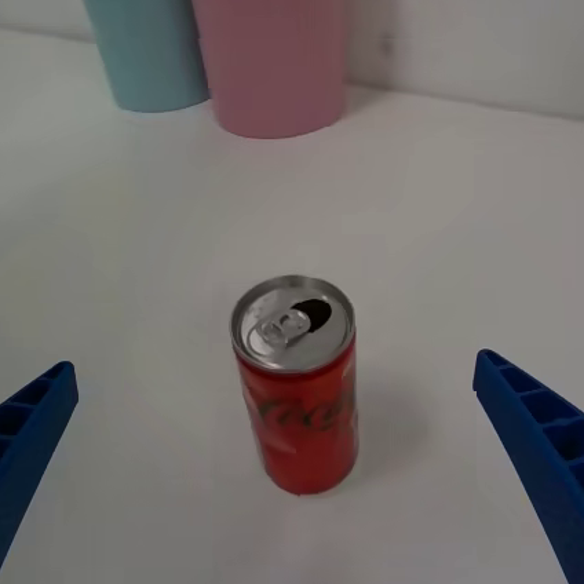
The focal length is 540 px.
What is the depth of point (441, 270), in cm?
38.3
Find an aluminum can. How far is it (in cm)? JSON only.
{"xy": [295, 383], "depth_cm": 21.0}
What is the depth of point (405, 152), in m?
0.517
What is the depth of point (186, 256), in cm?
42.5
